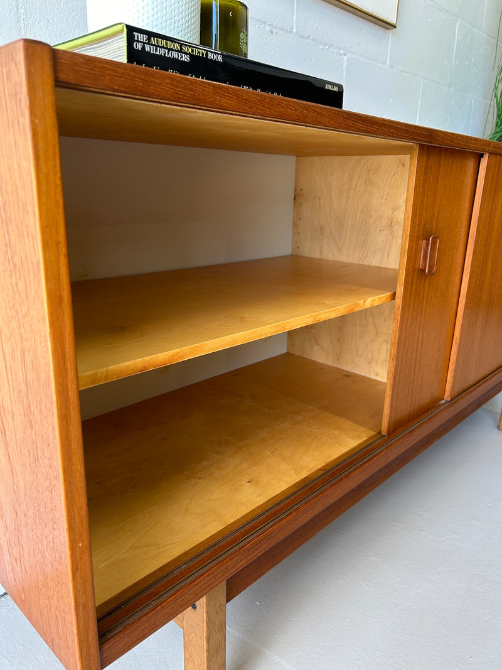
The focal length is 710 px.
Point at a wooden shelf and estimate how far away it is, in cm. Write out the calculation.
Position in the image: (212, 309)
Opposite edges: (76, 336), (394, 275)
Apparent size = √((394 − 76)² + (336 − 275)²) = 324 px
Actual size ≈ 42.6 cm
Distance from the camera = focal length × actual size / apparent size = 710 × 42.6 / 324 = 93.4 cm
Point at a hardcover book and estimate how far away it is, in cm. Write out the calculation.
Position in the image: (202, 63)
Opposite edges: (56, 46), (342, 96)
Apparent size = √((342 − 56)² + (96 − 46)²) = 290 px
Actual size ≈ 30.2 cm
Distance from the camera = focal length × actual size / apparent size = 710 × 30.2 / 290 = 73.9 cm
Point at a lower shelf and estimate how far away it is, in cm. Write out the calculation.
Position in the image: (214, 461)
Opposite edges: (91, 528), (367, 378)
Apparent size = √((367 − 91)² + (528 − 378)²) = 314 px
Actual size ≈ 44.9 cm
Distance from the camera = focal length × actual size / apparent size = 710 × 44.9 / 314 = 101.5 cm
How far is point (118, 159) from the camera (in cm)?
104.3
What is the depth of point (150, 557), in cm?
79.2
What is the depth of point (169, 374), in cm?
121.4
